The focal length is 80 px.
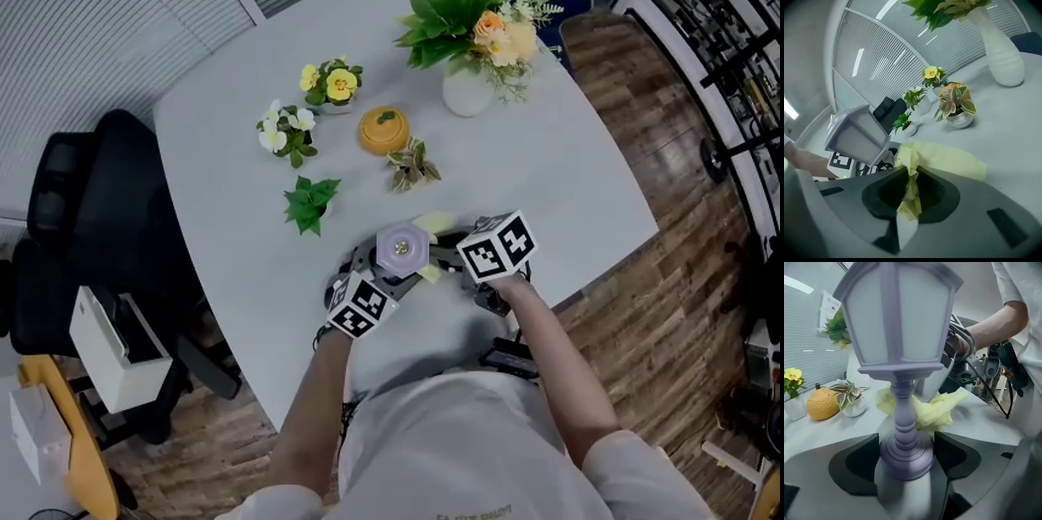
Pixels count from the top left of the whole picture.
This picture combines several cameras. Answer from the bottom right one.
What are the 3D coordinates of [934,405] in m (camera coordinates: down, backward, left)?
(0.016, -0.095, -0.025)

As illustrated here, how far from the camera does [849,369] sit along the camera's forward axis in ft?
0.912

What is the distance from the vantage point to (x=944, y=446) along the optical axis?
68 mm

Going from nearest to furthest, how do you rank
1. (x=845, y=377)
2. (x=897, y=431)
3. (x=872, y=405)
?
(x=897, y=431) → (x=872, y=405) → (x=845, y=377)

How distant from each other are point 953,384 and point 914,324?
0.510 feet

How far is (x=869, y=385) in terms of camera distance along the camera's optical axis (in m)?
0.350

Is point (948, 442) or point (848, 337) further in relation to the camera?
point (848, 337)

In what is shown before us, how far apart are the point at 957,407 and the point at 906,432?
0.573ft

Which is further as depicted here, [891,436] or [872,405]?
[872,405]

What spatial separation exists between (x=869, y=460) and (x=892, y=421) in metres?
0.100

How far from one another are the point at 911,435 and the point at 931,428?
6.8 cm

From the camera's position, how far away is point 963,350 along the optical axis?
125 mm

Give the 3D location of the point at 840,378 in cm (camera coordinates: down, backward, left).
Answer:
(-15.3, -75.8, 82.8)

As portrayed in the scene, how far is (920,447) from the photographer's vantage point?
0.091m

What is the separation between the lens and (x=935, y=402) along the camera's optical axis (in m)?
0.102

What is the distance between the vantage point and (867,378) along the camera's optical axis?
0.331 metres

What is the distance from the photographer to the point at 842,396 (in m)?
0.125
